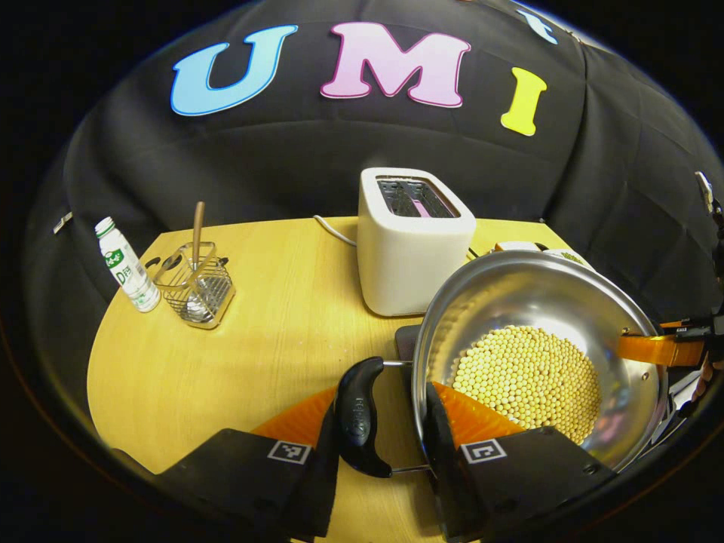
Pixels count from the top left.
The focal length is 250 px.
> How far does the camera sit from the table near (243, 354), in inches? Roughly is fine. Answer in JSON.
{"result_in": 11}
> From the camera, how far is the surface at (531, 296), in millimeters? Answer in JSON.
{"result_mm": 203}
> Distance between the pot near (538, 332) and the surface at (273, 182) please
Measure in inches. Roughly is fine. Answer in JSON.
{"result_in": 26}
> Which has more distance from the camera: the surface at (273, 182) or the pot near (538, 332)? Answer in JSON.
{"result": "surface at (273, 182)"}
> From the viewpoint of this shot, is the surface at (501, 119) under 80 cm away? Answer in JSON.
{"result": true}
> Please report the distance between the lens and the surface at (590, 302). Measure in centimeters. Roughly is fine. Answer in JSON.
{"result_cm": 18}
